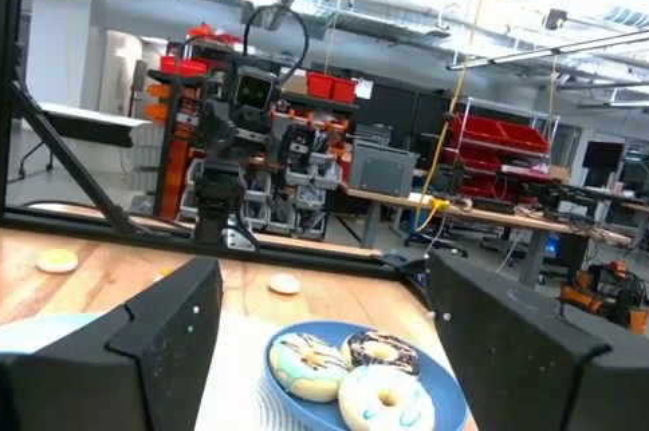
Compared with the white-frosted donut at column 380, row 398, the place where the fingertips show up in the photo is higher.
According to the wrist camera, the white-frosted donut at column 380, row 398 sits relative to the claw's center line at 24 centimeters down.
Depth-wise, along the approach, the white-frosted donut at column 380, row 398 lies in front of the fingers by 19 centimeters.
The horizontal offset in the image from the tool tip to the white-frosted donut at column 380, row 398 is 7 centimeters to the right.
